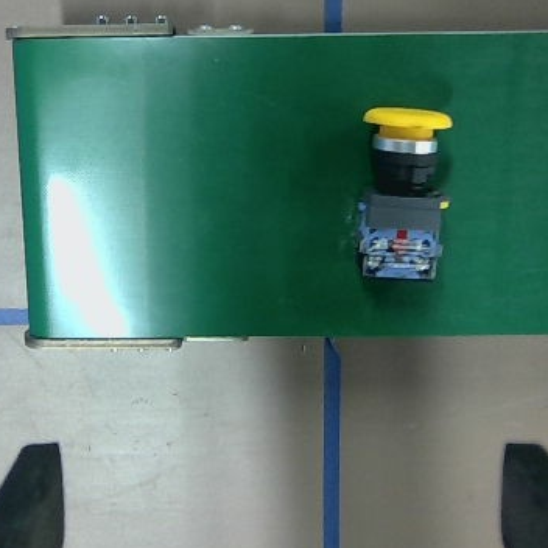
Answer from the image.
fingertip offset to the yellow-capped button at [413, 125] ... 71 mm to the right, then 71 mm up, then 189 mm forward
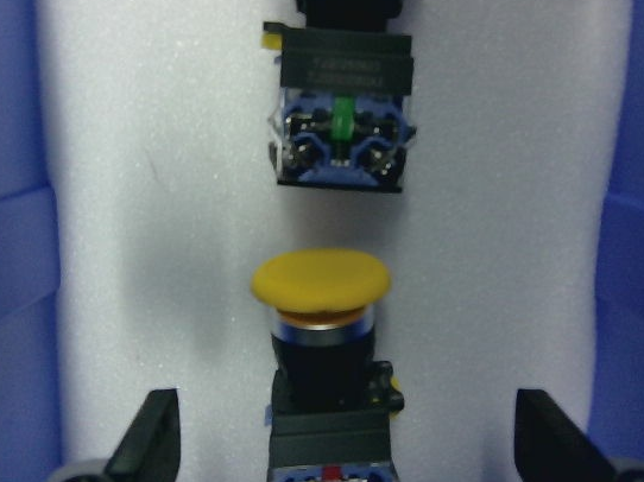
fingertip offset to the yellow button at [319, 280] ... 10 mm to the left, then 37 mm up, then 6 mm back
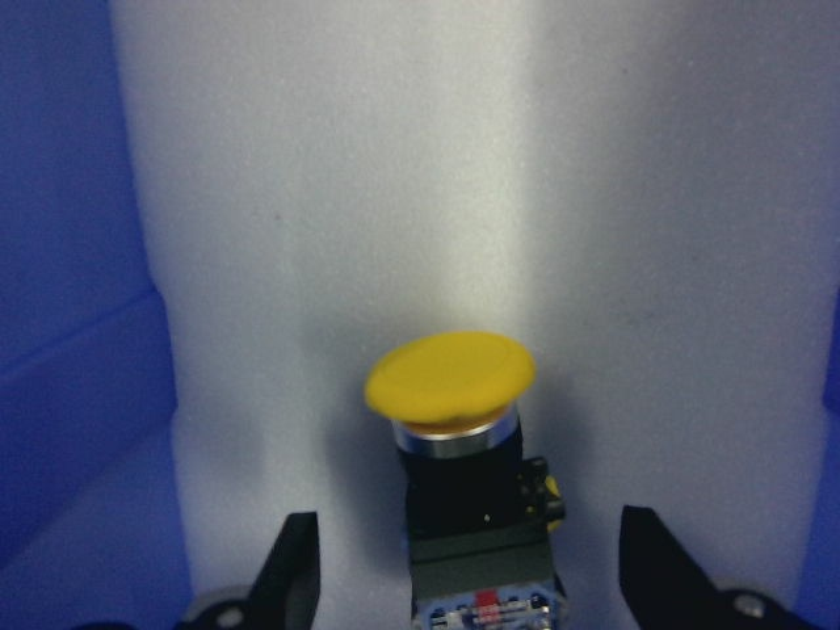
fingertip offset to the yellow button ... 6 mm to the left, then 45 mm up, then 15 mm back
